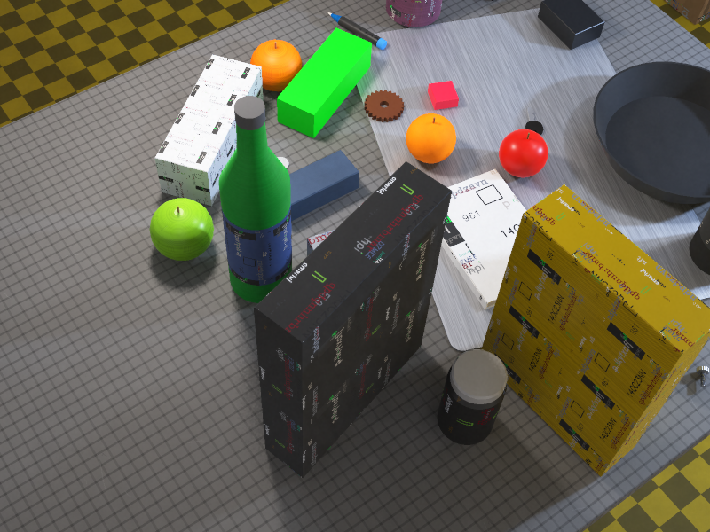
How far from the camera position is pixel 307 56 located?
1.415 meters

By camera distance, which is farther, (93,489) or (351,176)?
(351,176)

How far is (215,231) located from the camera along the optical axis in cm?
123.6

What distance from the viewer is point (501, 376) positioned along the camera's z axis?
3.307 feet

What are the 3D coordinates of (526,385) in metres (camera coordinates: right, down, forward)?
(0.191, 0.133, 1.093)

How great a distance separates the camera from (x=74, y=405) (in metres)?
1.096

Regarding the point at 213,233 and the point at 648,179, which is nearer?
the point at 213,233

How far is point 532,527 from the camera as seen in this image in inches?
40.96

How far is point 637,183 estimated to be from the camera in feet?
4.175

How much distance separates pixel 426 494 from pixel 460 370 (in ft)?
0.489

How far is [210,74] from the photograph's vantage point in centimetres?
129.1

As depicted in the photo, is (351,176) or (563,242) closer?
(563,242)

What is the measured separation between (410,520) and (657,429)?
0.303 m

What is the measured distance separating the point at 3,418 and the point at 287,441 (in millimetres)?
329

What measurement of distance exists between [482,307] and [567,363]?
0.670 feet

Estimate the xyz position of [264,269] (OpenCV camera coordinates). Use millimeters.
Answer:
(-104, 4, 1120)

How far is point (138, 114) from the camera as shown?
1.339 metres
